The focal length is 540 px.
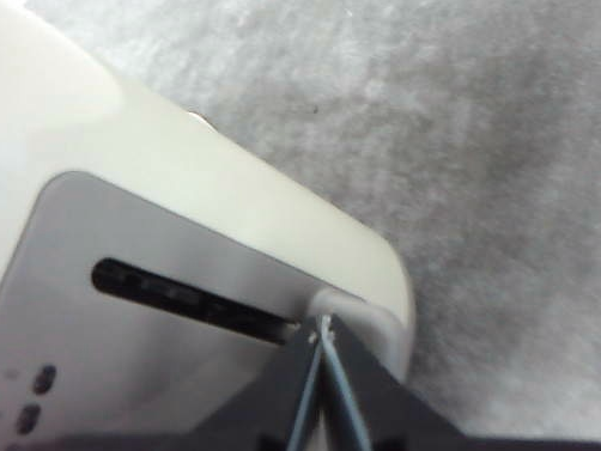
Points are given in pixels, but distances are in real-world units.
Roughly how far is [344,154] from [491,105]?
0.08 meters

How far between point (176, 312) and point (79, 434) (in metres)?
0.03

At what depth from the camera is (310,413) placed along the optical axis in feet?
0.33

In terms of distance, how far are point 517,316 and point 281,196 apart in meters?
0.10

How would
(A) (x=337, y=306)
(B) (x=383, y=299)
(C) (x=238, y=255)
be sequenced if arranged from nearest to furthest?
1. (C) (x=238, y=255)
2. (A) (x=337, y=306)
3. (B) (x=383, y=299)

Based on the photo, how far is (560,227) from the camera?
189 mm

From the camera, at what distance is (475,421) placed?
184 millimetres

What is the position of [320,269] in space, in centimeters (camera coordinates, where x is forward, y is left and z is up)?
(15.4, -0.6, -1.3)

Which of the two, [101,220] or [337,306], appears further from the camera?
[337,306]

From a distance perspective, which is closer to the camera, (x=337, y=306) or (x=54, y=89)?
(x=54, y=89)

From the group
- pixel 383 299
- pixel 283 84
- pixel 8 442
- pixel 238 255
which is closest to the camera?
pixel 8 442

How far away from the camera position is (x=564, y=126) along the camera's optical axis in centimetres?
20.1

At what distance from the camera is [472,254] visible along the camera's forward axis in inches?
8.15

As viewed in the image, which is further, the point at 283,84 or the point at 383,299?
the point at 283,84

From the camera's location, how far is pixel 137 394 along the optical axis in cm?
11.5

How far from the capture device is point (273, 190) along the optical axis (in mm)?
148

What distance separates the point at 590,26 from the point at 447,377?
14.8cm

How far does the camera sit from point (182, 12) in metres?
0.46

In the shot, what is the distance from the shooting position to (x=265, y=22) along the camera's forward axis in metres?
0.37

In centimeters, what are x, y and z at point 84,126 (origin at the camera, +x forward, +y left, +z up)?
(10.8, 4.2, 1.9)

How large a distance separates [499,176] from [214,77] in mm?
240

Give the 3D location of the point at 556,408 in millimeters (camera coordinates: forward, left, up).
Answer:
(170, -81, -58)

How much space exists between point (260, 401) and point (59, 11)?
74.9 cm
